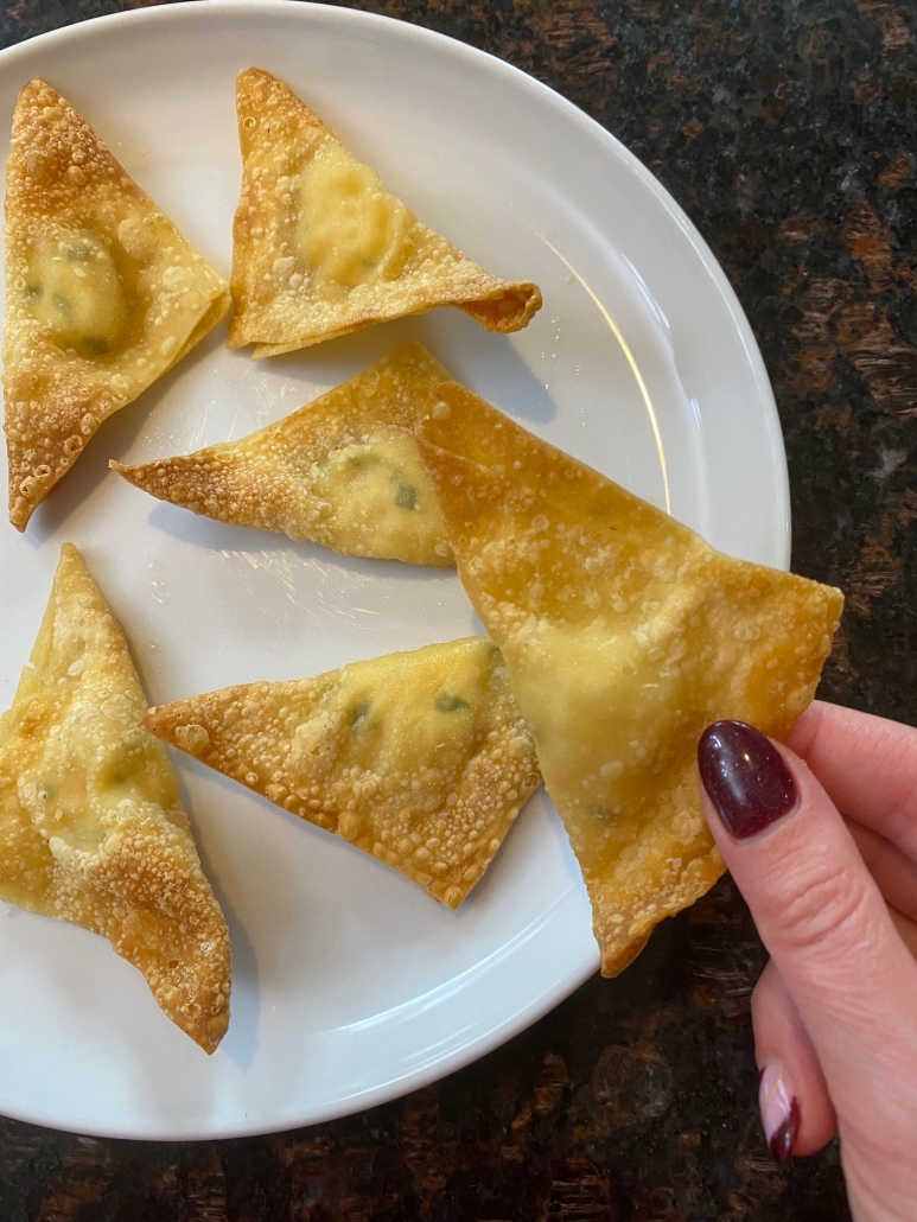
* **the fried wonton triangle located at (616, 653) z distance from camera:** 16.5 cm
